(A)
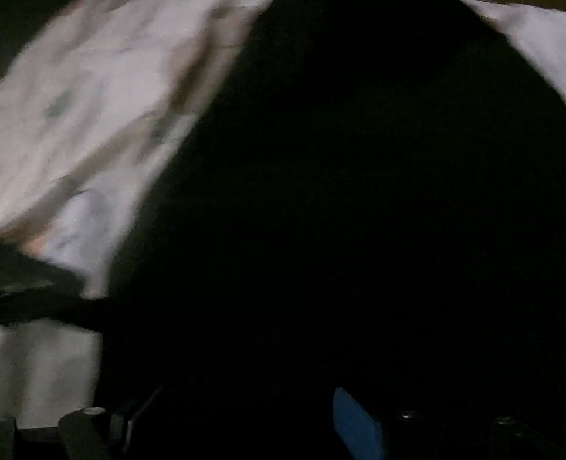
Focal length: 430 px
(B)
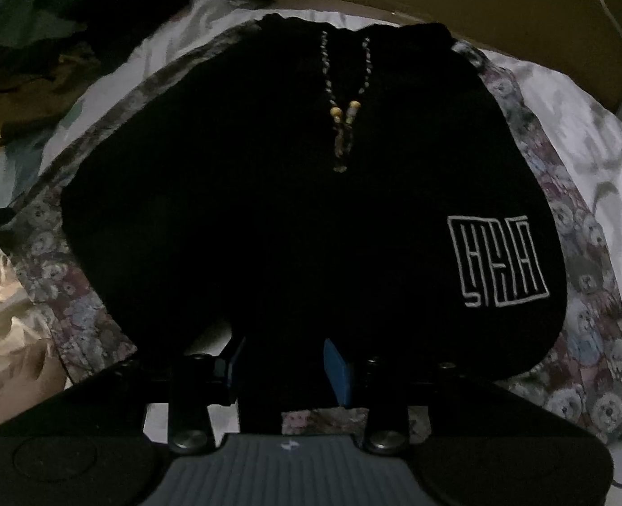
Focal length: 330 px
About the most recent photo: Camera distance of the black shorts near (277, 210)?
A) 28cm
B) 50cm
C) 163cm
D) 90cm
A) 28cm
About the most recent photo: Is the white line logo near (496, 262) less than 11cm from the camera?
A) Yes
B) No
B) No
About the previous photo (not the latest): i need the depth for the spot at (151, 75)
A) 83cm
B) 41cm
B) 41cm
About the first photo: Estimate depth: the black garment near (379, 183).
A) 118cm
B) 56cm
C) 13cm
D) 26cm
D) 26cm
